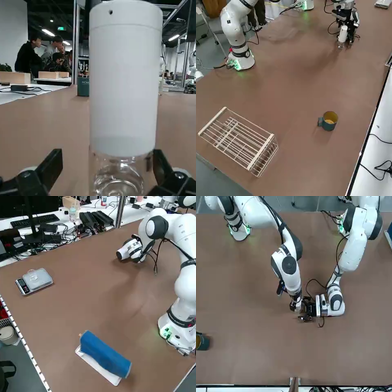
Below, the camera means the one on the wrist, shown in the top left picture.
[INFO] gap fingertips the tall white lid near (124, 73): 3.3 inches.
